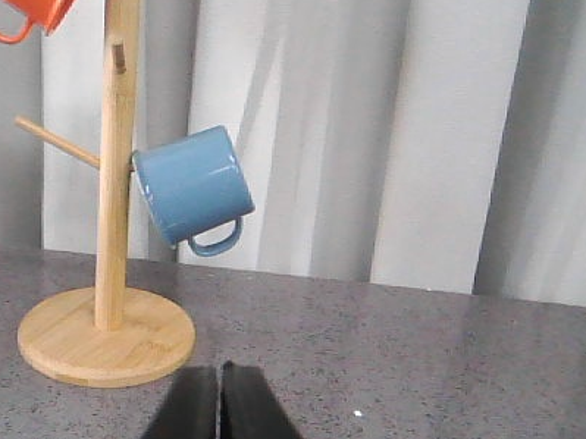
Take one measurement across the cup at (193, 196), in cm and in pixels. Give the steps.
Actual size: about 6.6 cm
Edge pixels: (150, 212), (243, 179)
Size in the image = sqrt((243 - 150)^2 + (212 - 179)^2) = 99 px
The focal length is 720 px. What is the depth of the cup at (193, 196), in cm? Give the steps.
Depth = focal length * actual size / size in the image = 720 * 6.6 / 99 = 48.0 cm
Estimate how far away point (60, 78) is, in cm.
66.0
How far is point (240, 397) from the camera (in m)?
0.100
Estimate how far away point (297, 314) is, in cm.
61.6
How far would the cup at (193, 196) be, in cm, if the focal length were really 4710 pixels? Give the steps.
Depth = focal length * actual size / size in the image = 4710 * 6.6 / 99 = 314.0 cm
